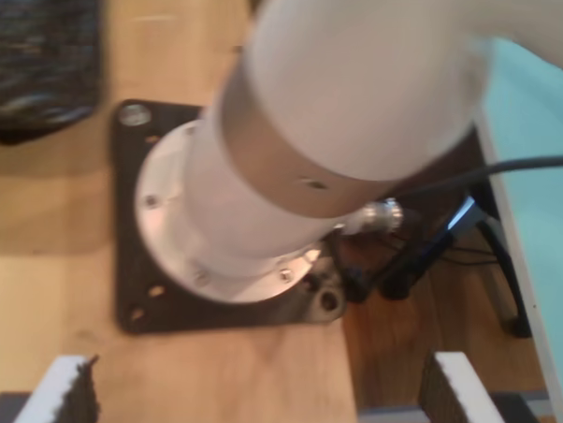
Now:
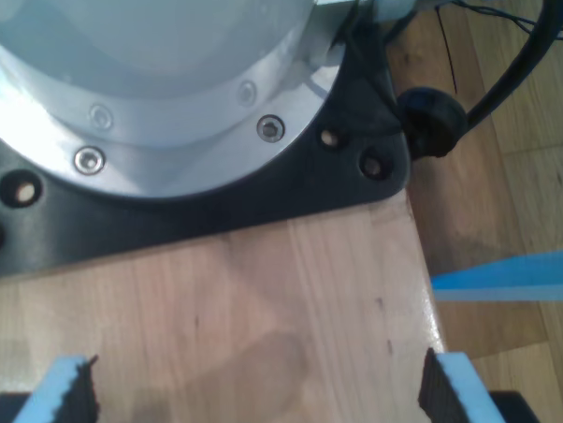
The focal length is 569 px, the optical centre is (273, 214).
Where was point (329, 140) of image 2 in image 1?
[308, 286]
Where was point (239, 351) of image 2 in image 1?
[253, 392]
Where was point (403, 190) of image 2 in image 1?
[340, 318]
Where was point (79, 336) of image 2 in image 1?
[173, 372]
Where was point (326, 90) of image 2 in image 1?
[312, 261]
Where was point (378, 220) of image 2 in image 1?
[327, 332]
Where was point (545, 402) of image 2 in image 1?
out of view
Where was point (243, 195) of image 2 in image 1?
[271, 307]
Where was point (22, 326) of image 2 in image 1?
[145, 362]
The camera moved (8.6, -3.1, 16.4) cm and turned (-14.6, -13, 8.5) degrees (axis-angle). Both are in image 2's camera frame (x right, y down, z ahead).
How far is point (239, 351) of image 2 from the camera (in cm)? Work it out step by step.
Same point in image 1: (253, 392)
Lens distortion: small
With the camera's turn undone = (253, 392) rotated by (14.6, 13, -8.5) degrees = (397, 235)
Disparity in x = 397 − 239 = 158 px
Pixels from centre = 397 − 273 = 124 px
Depth = (focal length × move right − pixels from centre × move ahead) / disparity = (569 × 8.6 − 124 × 16.4) / 158 = (4893.4 − 2033.6) / 158 = 2859.8 / 158 = 18.1 cm
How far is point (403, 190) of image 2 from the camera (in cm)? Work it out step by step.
Same point in image 1: (340, 318)
Lens distortion: small
With the camera's turn undone = (340, 318) rotated by (14.6, 13, -8.5) degrees = (480, 152)
Disparity in x = 480 − 403 = 77 px
Pixels from centre = 480 − 273 = 207 px
Depth = (focal length × move right − pixels from centre × move ahead) / disparity = (569 × 8.6 − 207 × 16.4) / 77 = (4893.4 − 3394.8) / 77 = 1498.6 / 77 = 19.5 cm
